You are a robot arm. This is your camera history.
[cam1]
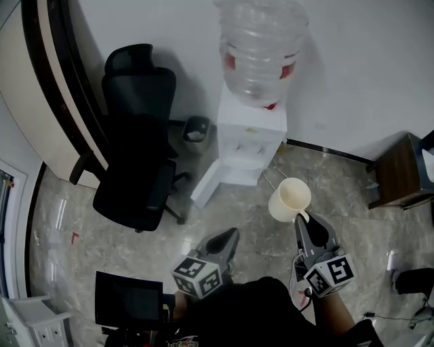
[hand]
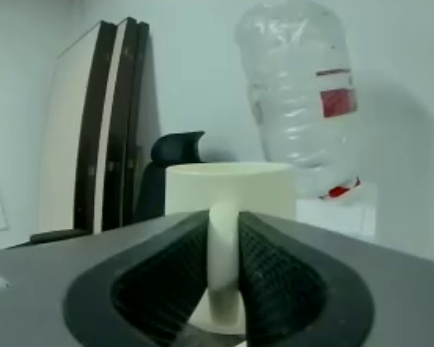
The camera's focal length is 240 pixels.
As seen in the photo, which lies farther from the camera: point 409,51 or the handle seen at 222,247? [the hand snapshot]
point 409,51
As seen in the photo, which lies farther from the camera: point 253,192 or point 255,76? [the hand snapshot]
point 255,76
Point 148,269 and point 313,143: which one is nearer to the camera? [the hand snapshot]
point 148,269
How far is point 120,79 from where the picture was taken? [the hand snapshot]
~1.187 metres
